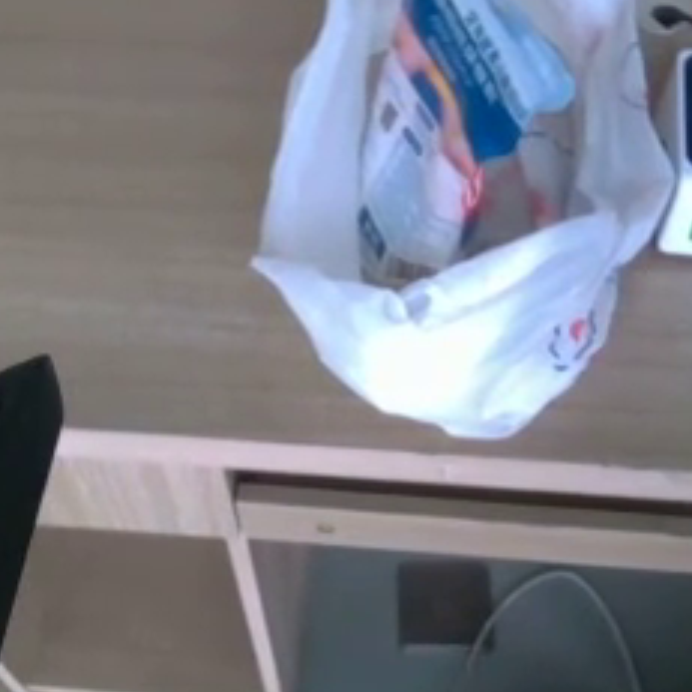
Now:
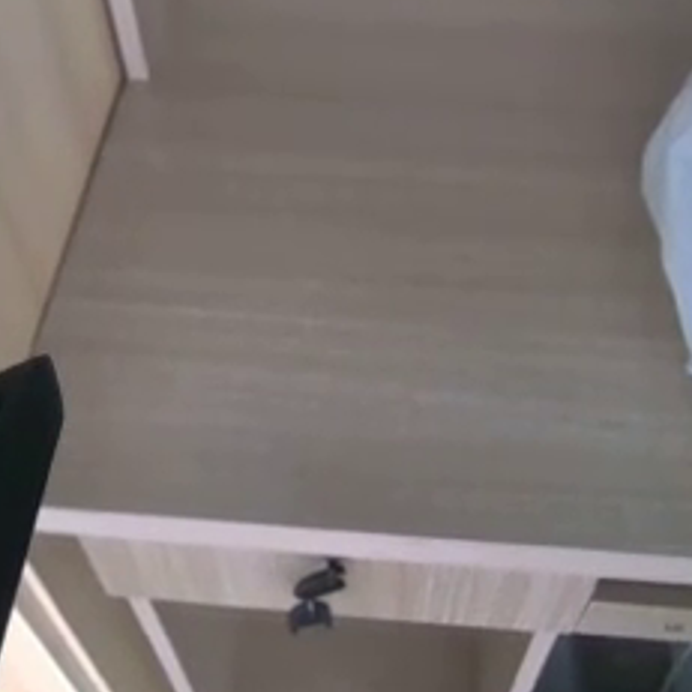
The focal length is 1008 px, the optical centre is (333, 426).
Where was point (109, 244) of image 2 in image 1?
out of view
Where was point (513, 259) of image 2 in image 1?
[170, 182]
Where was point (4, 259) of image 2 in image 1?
out of view
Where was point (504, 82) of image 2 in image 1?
[204, 26]
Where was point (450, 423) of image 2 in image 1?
[72, 326]
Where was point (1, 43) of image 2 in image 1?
out of view
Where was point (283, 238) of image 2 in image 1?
out of view
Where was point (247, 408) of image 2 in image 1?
out of view
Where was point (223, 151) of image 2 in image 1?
out of view
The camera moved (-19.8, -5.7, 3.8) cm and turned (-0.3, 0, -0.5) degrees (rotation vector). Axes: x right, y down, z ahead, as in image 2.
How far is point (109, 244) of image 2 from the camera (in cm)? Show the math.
Match in image 1: out of view, so can't triangulate
Depth by eye ~ 56.9 cm
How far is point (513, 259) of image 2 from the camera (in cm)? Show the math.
Match in image 1: (170, 182)
Lens distortion: small
With the camera's turn undone = (170, 182) rotated by (0.3, 0, 0.5) degrees = (172, 175)
Parallax in x = 172 - 513 = -341 px
Pixels from centre = 172 - 333 = -161 px
Depth = (focal length * move right - pixels from centre * move ahead) / parallax = (1008 * (-19.8) - (-161) * 3.8) / (-341) = (-19958.4 - (-611.8)) / (-341) = -19346.6 / (-341) = 56.7 cm
